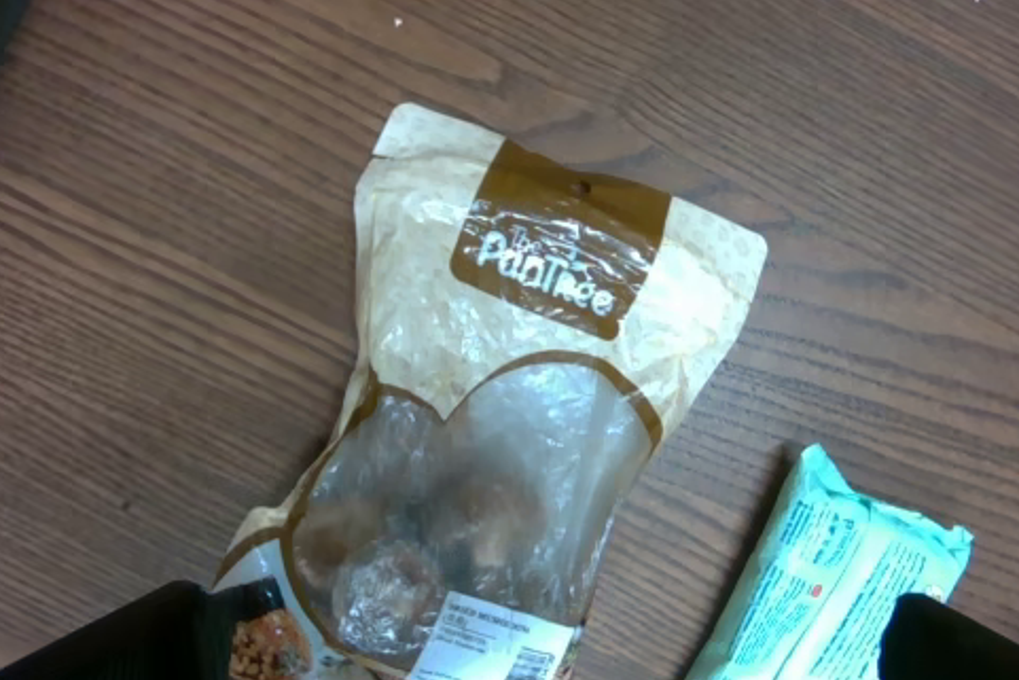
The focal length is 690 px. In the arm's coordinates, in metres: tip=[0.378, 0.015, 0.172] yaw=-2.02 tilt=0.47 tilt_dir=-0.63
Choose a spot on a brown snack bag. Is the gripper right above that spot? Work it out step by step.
Brown snack bag: pixel (558, 284)
Where the gripper would land: (507, 478)
Offset right in the image ≈ 0.018 m
Offset up in the image ≈ 0.070 m
Image right, in the arm's axes = (cos(yaw), sin(yaw)) = (cos(-2.02), sin(-2.02)) = (-0.434, -0.901)
Image up, in the arm's axes = (-sin(yaw), cos(yaw)) = (0.901, -0.434)
Move = offset right × image right + offset up × image up = 0.018 × (-0.434, -0.901) + 0.070 × (0.901, -0.434) = (0.055, -0.047) m
New position = tip + move = (0.378, 0.015) + (0.055, -0.047) = (0.433, -0.032) m
Distance to move = √(0.055² + (-0.047)²) = 0.072 m
Lined up (within 0.02 m)? 0.072 ≥ 0.02, so no
